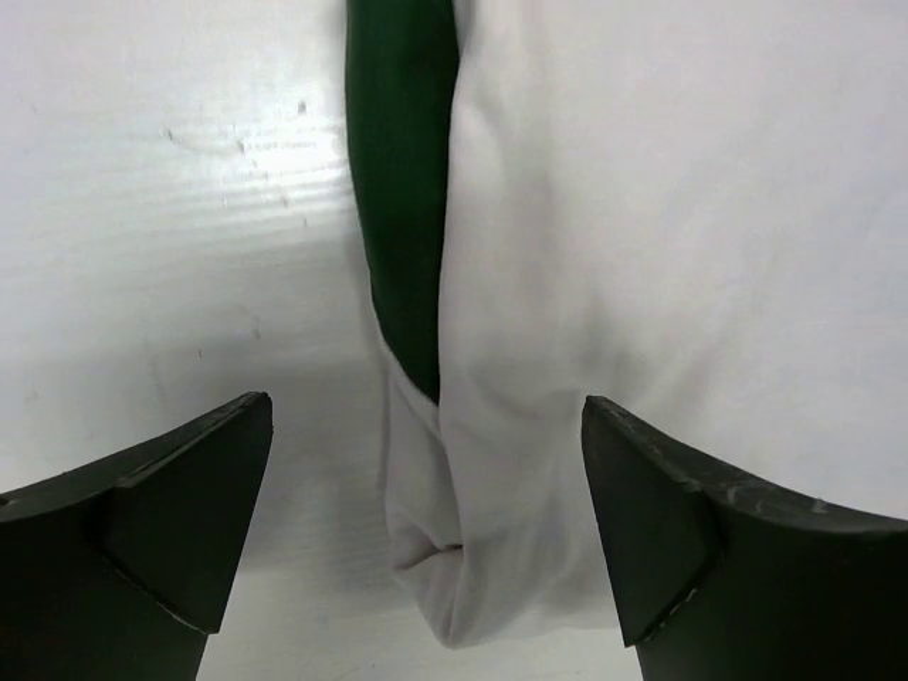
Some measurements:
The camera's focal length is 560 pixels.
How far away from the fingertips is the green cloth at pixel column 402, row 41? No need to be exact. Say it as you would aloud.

Nine centimetres.

